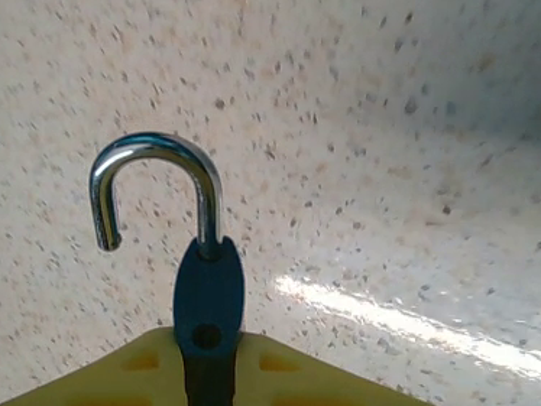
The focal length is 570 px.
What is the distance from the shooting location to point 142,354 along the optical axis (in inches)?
3.28

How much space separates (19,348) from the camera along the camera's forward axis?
0.288 meters

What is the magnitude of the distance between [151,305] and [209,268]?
139 millimetres

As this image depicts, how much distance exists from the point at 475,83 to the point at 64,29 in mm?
161

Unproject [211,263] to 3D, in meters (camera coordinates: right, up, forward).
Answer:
(-0.010, -0.010, 0.092)

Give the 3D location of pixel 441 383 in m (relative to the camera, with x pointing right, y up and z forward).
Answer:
(0.045, -0.048, 0.161)

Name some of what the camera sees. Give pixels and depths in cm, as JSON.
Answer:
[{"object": "silver shackle", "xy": [158, 152], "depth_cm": 8.2}, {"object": "small blue padlock", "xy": [210, 299], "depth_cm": 9.0}]

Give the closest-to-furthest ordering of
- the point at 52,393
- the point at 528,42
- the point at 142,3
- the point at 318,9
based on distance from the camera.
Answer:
1. the point at 52,393
2. the point at 528,42
3. the point at 318,9
4. the point at 142,3

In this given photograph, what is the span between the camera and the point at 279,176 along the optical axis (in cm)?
17.6

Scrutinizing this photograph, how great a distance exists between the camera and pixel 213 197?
0.284ft

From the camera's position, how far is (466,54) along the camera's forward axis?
139mm

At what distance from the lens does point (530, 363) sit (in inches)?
5.79

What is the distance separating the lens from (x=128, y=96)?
0.675 feet

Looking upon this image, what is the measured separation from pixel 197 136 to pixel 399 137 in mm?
70

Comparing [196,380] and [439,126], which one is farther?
[439,126]

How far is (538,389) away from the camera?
5.79 inches

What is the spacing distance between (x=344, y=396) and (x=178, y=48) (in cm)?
14.2

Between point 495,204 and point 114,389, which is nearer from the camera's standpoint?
point 114,389
